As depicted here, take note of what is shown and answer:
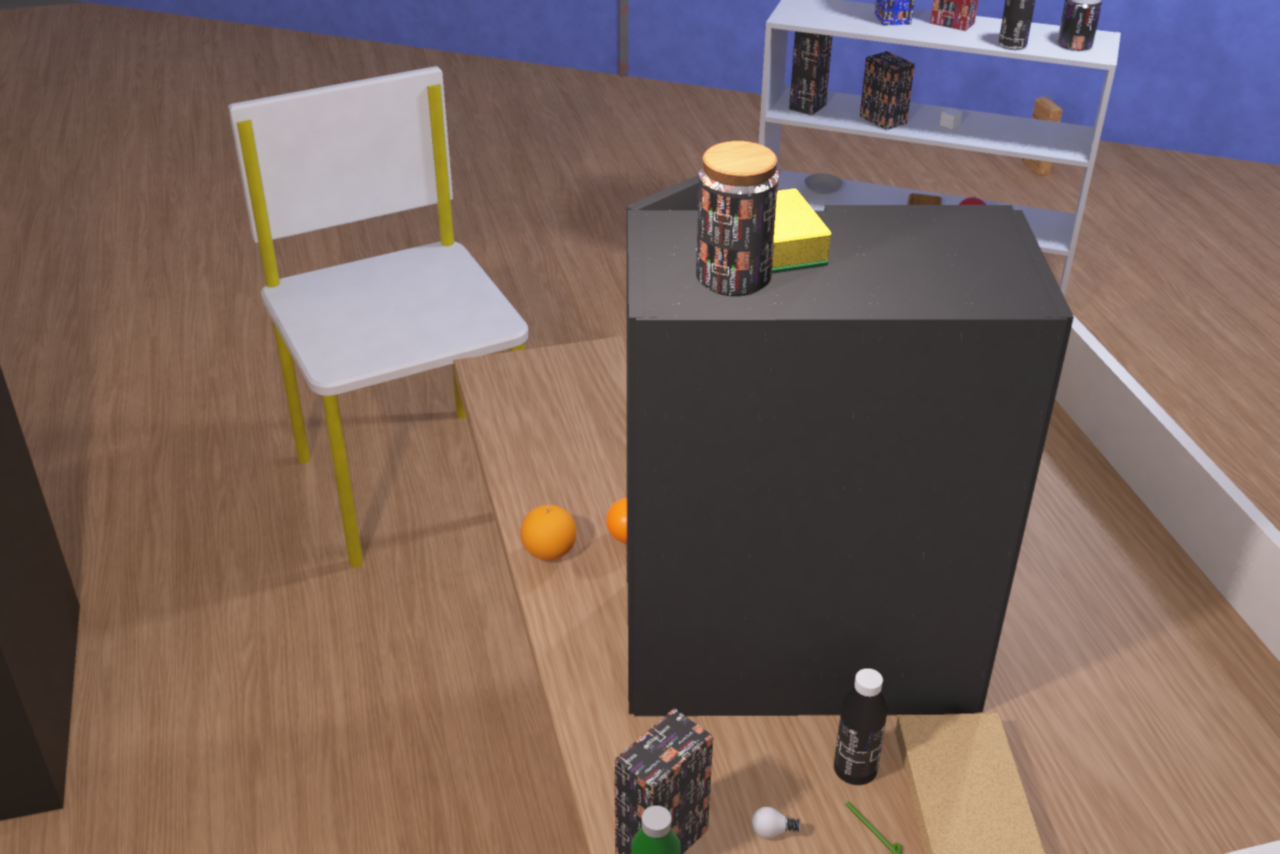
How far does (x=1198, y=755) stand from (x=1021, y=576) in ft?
1.146

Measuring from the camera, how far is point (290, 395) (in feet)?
9.811

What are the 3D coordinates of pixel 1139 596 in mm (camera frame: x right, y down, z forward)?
(691, 235, 1915)

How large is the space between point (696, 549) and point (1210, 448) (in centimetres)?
202.7

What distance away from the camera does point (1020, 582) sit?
76.22 inches

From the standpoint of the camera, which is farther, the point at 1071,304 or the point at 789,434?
the point at 1071,304

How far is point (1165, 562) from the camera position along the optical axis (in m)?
1.971

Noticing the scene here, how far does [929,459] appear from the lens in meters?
1.494

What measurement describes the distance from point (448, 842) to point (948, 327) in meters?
1.361

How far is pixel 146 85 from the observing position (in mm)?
4758

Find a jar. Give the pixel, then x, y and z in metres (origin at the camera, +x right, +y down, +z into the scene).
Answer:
[736,218], at (0.095, -0.205, 1.358)

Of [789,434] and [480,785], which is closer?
[789,434]

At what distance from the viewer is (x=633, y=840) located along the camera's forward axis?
1456 millimetres

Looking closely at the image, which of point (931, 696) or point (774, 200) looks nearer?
point (774, 200)

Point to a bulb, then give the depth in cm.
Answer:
(773, 822), 157.4 cm

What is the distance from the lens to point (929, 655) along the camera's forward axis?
1677mm

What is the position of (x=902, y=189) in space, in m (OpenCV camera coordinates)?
(0.690, -0.624, 3.637)

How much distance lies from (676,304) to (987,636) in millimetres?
591

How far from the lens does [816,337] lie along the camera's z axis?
139.7cm
